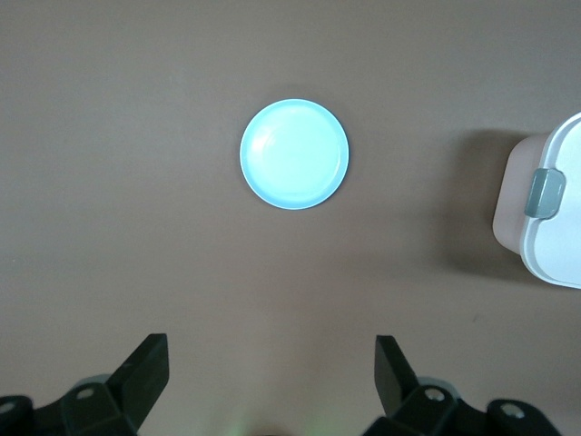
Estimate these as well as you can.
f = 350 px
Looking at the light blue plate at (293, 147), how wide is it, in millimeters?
The light blue plate at (293, 147) measures 183 millimeters across.
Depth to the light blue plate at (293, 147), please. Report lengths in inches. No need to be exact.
Along the camera's viewing axis, the light blue plate at (293, 147) is 24 inches out.
